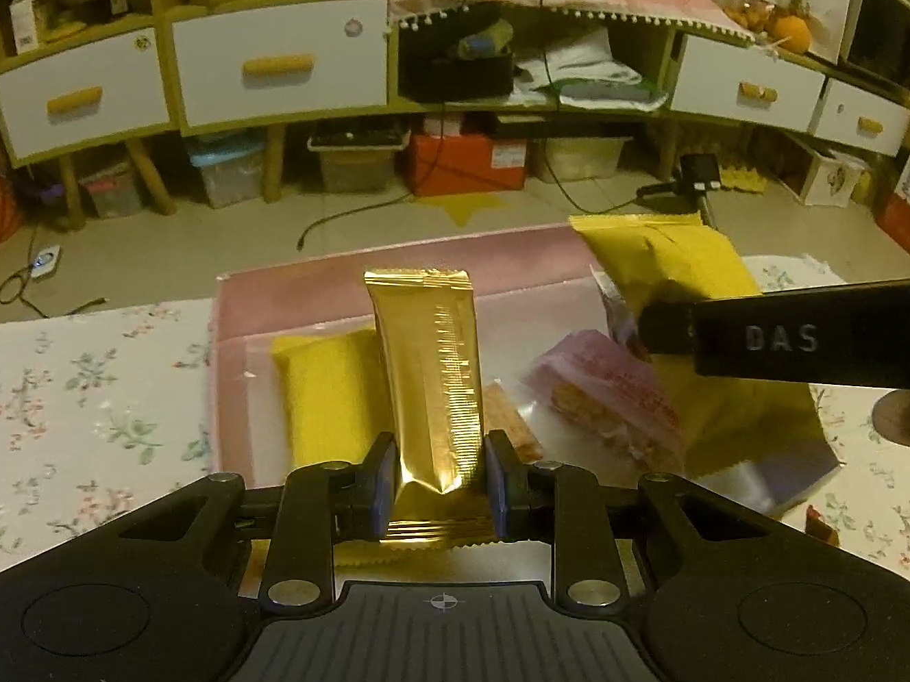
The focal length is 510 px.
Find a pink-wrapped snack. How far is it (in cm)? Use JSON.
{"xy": [587, 377], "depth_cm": 22.9}
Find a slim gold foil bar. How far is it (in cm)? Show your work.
Position in the image: (423, 309)
Edges: (393, 410), (481, 403)
Size in pixels = sqrt((481 - 393)^2 + (410 - 403)^2) = 88 px
Physical size: about 2.7 cm
Distance from the camera = focal length * physical size / size in pixels = 510 * 2.7 / 88 = 15.6 cm
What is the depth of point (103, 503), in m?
0.193
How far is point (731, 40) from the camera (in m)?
0.816
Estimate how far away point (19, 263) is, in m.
0.786
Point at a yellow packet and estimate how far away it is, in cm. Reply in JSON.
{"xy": [656, 257], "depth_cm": 17.7}
